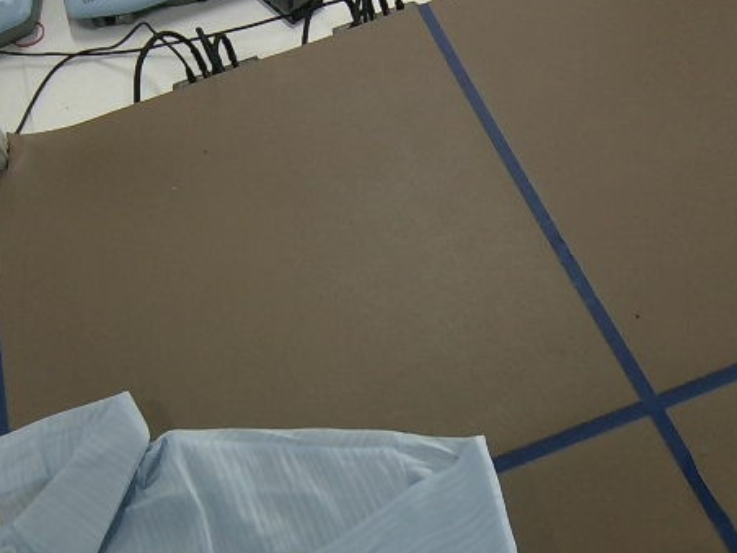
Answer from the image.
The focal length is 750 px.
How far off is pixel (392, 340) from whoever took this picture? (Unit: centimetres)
49.9
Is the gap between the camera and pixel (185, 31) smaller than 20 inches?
no
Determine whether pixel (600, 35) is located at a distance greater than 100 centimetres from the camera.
no
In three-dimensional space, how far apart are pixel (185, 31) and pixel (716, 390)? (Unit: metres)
0.665
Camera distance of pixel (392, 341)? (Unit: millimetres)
498
